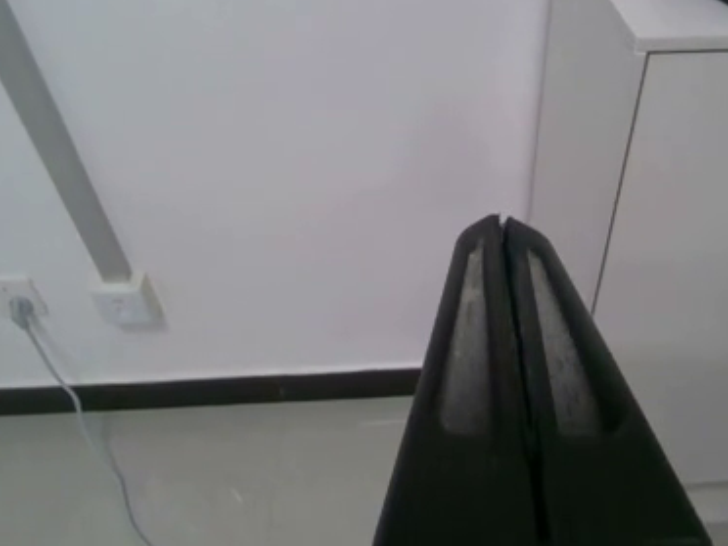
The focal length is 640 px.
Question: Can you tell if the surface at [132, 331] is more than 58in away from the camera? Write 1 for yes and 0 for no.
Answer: 0

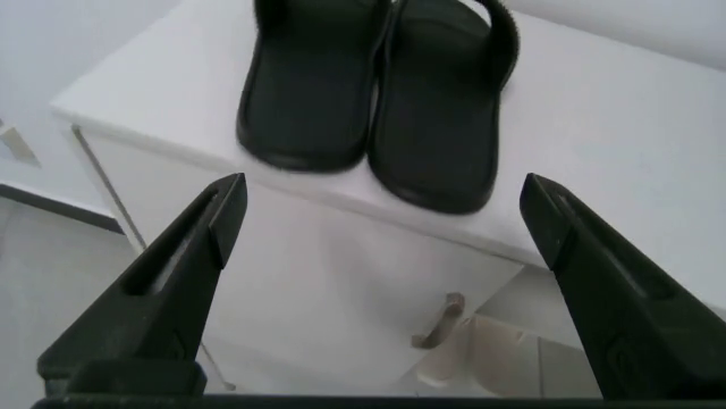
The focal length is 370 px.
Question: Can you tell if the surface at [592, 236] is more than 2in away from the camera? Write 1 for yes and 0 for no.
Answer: 1

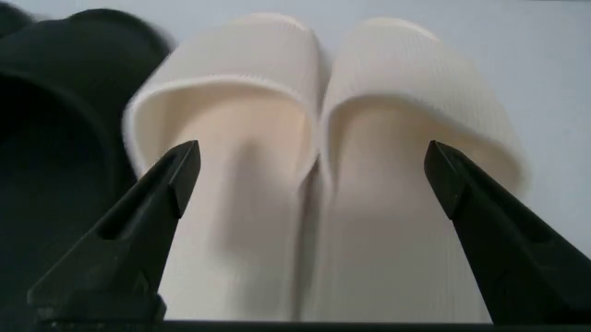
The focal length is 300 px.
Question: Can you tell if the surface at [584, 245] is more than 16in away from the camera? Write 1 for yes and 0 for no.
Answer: 0

